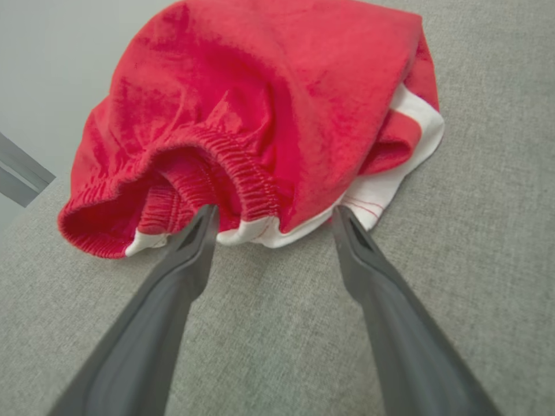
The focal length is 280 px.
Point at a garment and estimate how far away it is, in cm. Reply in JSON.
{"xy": [265, 117], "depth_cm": 12.0}
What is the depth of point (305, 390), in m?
0.102
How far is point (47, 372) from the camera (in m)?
0.135
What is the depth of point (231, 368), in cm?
11.3
